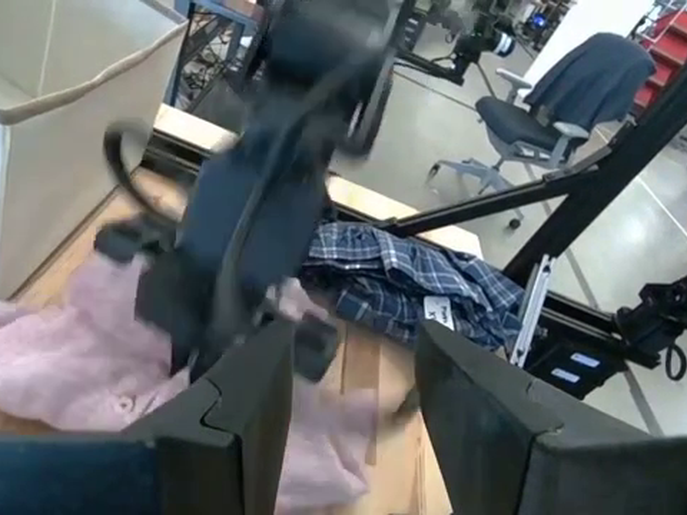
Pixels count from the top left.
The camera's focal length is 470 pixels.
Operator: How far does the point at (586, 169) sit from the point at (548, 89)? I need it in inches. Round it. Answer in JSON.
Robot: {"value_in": 108}
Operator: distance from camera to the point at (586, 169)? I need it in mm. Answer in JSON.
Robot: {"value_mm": 562}
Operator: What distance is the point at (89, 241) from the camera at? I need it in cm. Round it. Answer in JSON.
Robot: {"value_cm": 47}
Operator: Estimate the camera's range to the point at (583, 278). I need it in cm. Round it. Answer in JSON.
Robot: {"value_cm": 296}
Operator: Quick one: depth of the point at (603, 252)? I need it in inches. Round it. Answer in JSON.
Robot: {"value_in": 132}
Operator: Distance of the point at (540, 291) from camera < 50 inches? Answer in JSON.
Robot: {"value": true}
